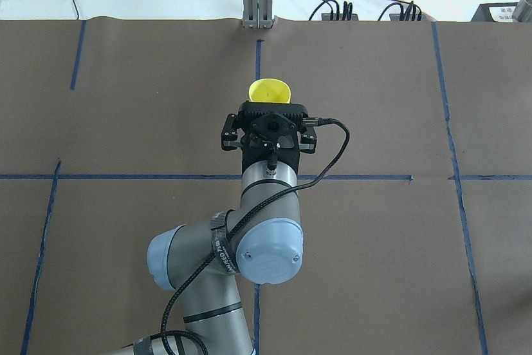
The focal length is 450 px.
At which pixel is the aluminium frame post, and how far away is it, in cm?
(256, 13), 99.1 cm
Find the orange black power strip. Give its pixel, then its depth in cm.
(327, 11), 114.9 cm
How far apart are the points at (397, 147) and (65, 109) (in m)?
0.696
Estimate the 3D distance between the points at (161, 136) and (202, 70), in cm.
18.3
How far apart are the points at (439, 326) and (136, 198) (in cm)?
61.3
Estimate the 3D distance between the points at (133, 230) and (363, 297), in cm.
44.9
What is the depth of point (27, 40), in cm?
102.1
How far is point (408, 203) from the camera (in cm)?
88.2
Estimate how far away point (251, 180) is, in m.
0.568
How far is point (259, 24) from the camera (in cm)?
101.4
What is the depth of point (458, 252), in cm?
84.5
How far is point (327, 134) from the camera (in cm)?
93.3
